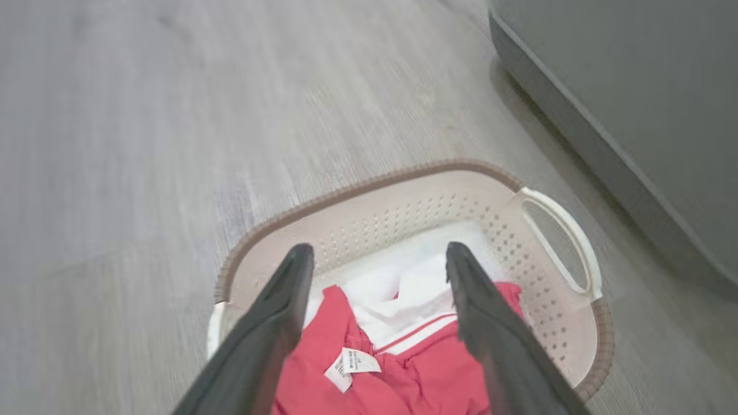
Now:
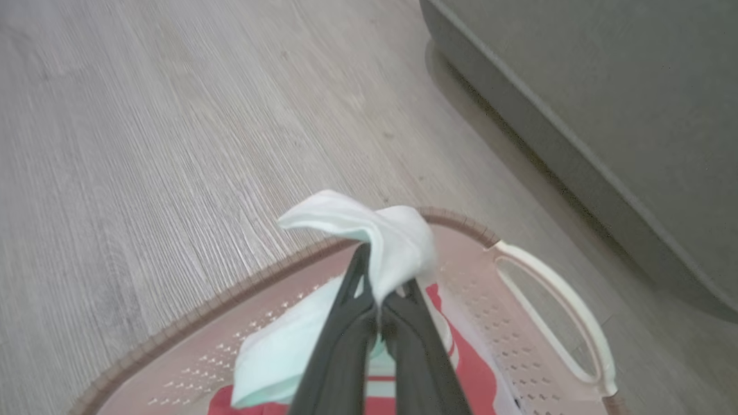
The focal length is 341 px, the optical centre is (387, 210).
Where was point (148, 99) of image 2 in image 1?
[272, 86]
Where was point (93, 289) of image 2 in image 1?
[224, 210]
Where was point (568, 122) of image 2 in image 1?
[598, 119]
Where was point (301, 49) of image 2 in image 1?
[388, 58]
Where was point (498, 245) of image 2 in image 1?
[523, 189]
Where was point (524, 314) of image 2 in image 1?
[539, 244]
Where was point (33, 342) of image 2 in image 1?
[180, 239]
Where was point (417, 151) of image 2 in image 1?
[473, 142]
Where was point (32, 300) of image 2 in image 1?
[183, 211]
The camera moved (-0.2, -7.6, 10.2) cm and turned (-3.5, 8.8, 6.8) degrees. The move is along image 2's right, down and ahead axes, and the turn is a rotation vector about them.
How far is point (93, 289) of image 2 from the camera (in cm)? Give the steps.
In image 1: (224, 210)
Lens distortion: too large to triangulate
Depth ≈ 32.6 cm
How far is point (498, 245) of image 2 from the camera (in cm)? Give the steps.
In image 1: (523, 189)
Lens distortion: small
Corrected for the turn = (523, 189) rotated by (3.5, -8.8, -6.8) degrees = (462, 157)
Disparity in y = 157 − 245 = -88 px
Pixels from centre = 157 − 210 = -53 px
Depth = (focal length × move down − pixels from centre × move ahead) ÷ disparity = (341 × (-7.6) − (-53) × 10.2) ÷ (-88) = (-2591.6 − (-540.6)) ÷ (-88) = -2051 ÷ (-88) = 23.3 cm
